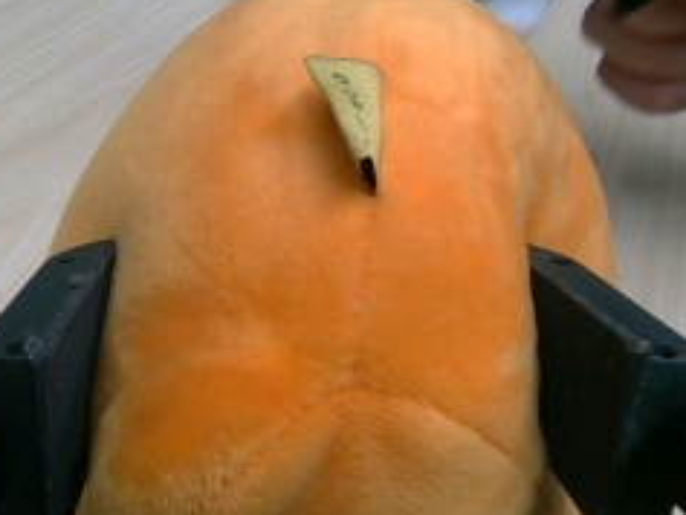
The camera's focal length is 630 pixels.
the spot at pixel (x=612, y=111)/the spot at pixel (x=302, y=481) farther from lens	spot at pixel (x=612, y=111)
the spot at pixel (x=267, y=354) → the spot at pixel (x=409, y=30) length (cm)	5.1
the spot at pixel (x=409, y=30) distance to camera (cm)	9.0
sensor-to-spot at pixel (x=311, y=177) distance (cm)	7.5
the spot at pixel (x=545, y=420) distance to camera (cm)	8.0
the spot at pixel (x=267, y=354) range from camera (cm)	6.7
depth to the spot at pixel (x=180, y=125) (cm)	8.3
